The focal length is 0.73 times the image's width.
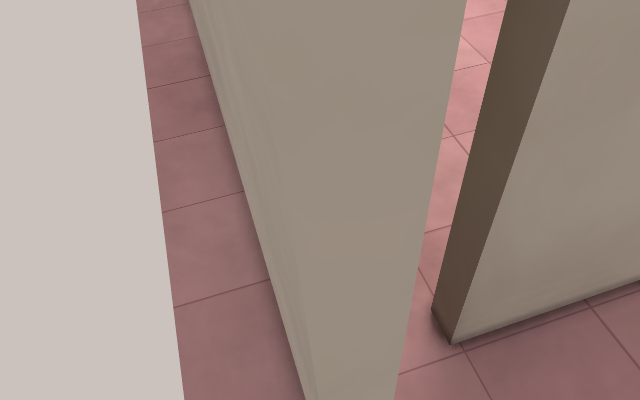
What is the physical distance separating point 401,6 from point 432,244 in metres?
0.928

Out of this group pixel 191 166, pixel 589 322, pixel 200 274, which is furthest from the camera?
pixel 191 166

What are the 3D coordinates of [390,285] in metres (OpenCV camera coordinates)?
(0.048, 0.058, 0.320)

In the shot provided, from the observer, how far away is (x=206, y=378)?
0.880 m

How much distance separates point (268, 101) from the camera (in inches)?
7.69

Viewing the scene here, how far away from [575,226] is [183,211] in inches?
33.63

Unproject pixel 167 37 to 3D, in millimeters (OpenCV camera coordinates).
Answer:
(-567, -604, 1746)

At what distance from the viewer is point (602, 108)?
0.520m

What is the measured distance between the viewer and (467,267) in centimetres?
73.1

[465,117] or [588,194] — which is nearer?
[588,194]

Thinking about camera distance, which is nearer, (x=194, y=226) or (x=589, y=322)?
(x=589, y=322)

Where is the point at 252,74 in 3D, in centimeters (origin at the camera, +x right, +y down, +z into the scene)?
(-3.3, -6.1, 22.9)

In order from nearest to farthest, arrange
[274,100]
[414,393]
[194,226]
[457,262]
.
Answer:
1. [274,100]
2. [457,262]
3. [414,393]
4. [194,226]

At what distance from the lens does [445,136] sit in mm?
1297

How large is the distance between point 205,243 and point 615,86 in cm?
85.9

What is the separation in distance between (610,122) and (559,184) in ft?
0.319

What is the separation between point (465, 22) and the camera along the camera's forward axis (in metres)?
1.705

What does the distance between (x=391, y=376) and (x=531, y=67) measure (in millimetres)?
333

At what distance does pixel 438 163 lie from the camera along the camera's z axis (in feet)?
4.030

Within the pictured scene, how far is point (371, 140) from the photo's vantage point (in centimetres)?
21.6

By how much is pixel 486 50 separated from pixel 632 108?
1129mm

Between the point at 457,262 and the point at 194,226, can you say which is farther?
the point at 194,226

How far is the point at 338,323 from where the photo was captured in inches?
13.23
